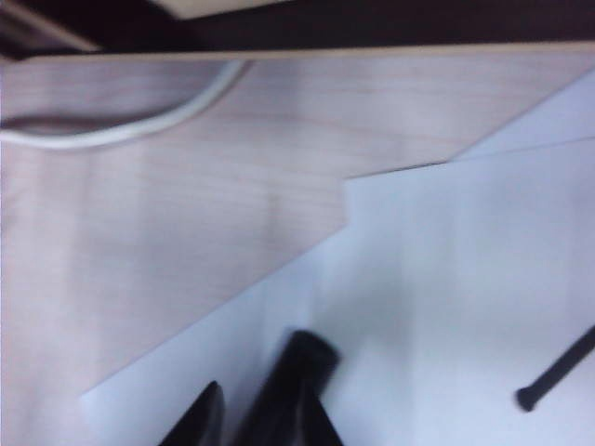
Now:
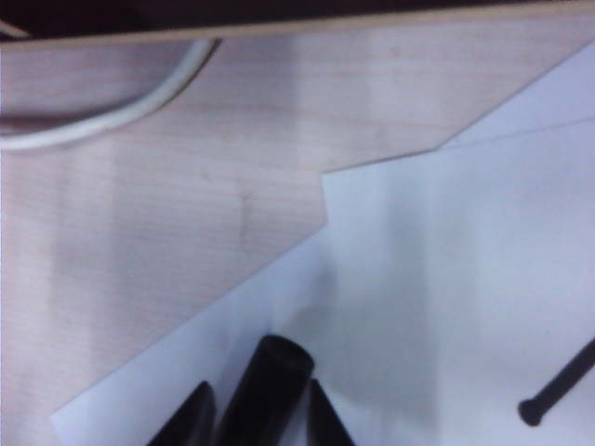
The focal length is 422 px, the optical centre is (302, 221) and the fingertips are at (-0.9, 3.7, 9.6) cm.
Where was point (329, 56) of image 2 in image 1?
[352, 77]
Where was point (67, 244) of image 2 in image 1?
[99, 239]
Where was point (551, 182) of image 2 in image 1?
[555, 193]
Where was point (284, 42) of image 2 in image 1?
[310, 64]
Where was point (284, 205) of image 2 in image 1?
[308, 207]
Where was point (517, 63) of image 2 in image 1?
[525, 86]
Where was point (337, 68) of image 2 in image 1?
[359, 87]
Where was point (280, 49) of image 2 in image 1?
[307, 70]
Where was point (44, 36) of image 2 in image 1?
[105, 52]
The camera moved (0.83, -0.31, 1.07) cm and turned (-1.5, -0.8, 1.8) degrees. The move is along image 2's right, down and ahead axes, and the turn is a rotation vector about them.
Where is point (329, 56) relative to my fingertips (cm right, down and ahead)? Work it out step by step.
Match in image 1: (352, 77)
Lens distortion: small
Corrected for the turn = (352, 77) rotated by (1.5, 0.8, -1.8) degrees = (354, 63)
Disparity in x = 354 − 329 = 25 px
Pixels from centre = 354 − 302 = 52 px
Depth = (focal length × move right − pixels from centre × move ahead) ÷ disparity = (422 × 0.83 − 52 × 1.07) ÷ 25 = (350.26 − 55.64) ÷ 25 = 294.62 ÷ 25 = 11.8 cm
Right of the camera = (x − centre x) × depth ÷ focal length = (329 − 302) × 11.8 ÷ 422 = 0.8 cm
Down from the camera = (y − centre y) × depth ÷ focal length = (56 − 221) × 11.8 ÷ 422 = -4.6 cm
From the fingertips = (right, down, depth) − fingertips = (0.8, -4.6, 11.8) − (-0.9, 3.7, 9.6) = (1.7, -8.3, 2.2) cm
If I closed now, would that point be between the fingertips? no
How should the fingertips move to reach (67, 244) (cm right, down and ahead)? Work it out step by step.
Match in image 1: (99, 239)
Lens distortion: small
Corrected for the turn = (99, 239) rotated by (1.5, 0.8, -1.8) degrees = (107, 234)
Disparity in x = 107 − 67 = 40 px
Pixels from centre = 107 − 302 = -195 px
Depth = (focal length × move right − pixels from centre × move ahead) ÷ disparity = (422 × 0.83 − (-195) × 1.07) ÷ 40 = (350.26 − (-208.65)) ÷ 40 = 558.91 ÷ 40 = 14.0 cm
Right of the camera = (x − centre x) × depth ÷ focal length = (67 − 302) × 14.0 ÷ 422 = -7.8 cm
Down from the camera = (y − centre y) × depth ÷ focal length = (244 − 221) × 14.0 ÷ 422 = 0.8 cm
From the fingertips = (right, down, depth) − fingertips = (-7.8, 0.8, 14.0) − (-0.9, 3.7, 9.6) = (-6.9, -2.9, 4.4) cm
If I closed now, would that point be between the fingertips? no
